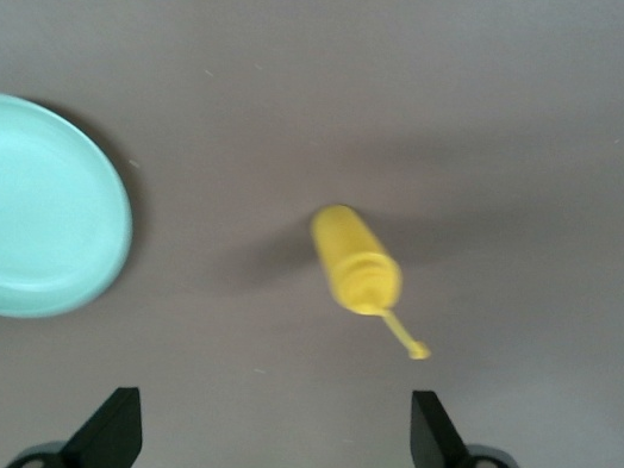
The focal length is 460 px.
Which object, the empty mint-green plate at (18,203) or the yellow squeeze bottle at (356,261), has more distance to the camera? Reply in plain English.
The more distant is the empty mint-green plate.
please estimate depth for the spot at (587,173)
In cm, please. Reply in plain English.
Approximately 47.6cm.
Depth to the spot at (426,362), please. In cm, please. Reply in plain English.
It's roughly 53.4cm from the lens.
